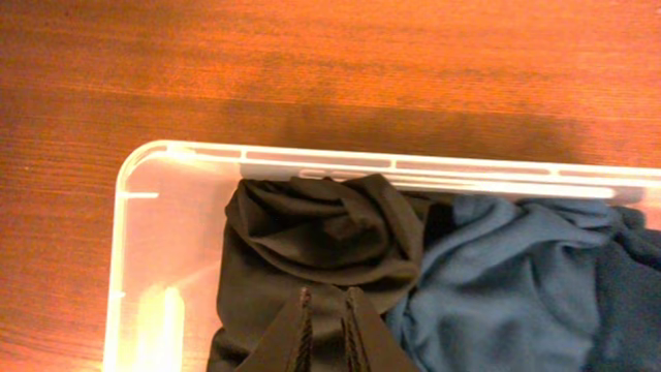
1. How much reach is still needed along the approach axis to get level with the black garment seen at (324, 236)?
11.1 cm
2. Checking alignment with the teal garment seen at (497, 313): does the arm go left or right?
right
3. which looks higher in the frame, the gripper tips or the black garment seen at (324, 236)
the black garment seen at (324, 236)
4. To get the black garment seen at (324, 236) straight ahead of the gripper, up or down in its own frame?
down
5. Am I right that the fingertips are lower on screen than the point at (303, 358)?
no
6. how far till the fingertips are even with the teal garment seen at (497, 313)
9.5 cm
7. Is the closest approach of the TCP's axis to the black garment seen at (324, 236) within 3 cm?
no
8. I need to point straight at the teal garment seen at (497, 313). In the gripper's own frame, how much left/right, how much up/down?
right by 11.3 cm, down by 10.4 cm
